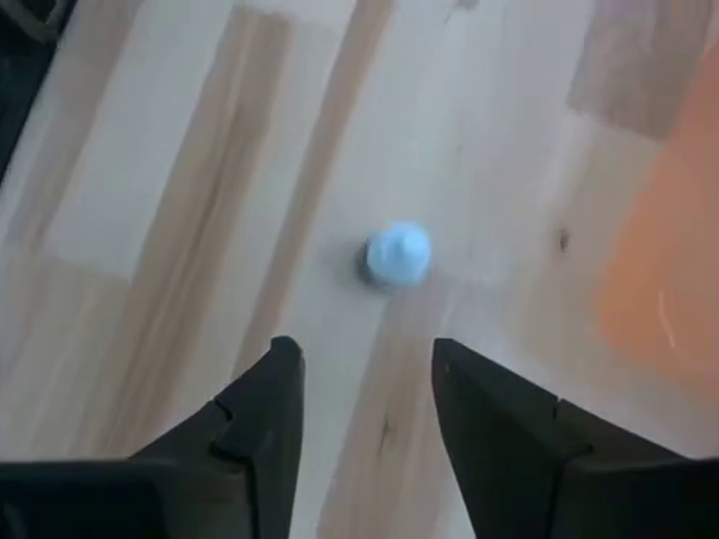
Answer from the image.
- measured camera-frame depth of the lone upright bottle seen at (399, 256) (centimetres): 13
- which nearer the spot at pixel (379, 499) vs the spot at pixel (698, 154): spot at pixel (379, 499)
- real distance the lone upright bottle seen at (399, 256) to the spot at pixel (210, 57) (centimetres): 11
